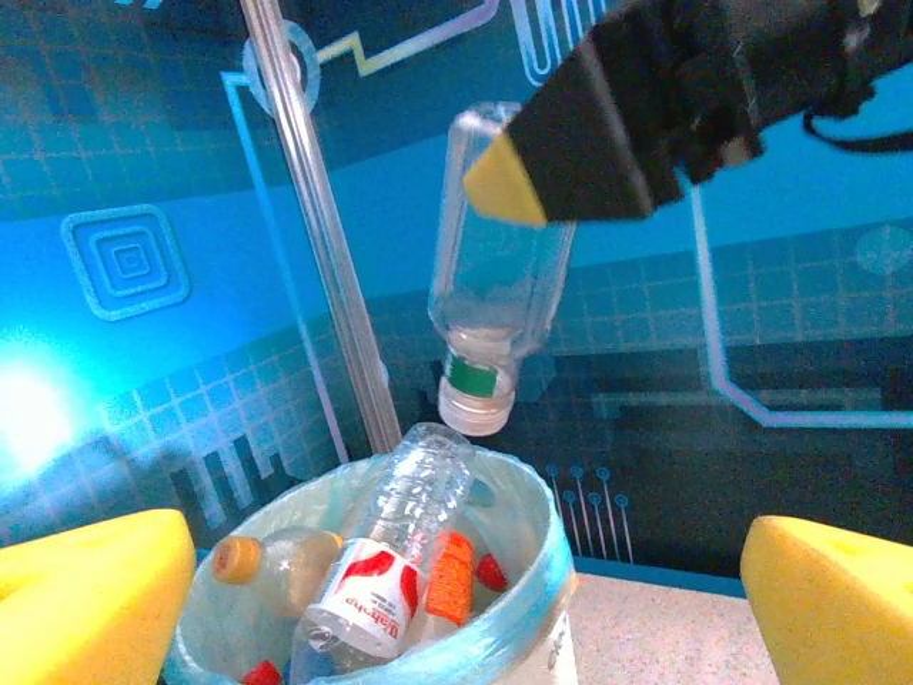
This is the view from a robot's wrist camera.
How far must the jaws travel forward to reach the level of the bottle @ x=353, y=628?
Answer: Around 0.147 m.
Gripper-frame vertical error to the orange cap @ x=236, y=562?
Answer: 0.226 m down.
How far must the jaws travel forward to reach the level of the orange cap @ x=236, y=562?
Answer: Around 0.191 m.
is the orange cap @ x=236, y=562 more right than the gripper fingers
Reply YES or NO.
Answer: NO.
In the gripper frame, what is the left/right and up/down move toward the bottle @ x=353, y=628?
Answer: 0.066 m left, then 0.229 m down.
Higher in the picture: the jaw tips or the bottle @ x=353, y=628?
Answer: The jaw tips.
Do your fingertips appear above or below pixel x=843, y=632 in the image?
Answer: Above.
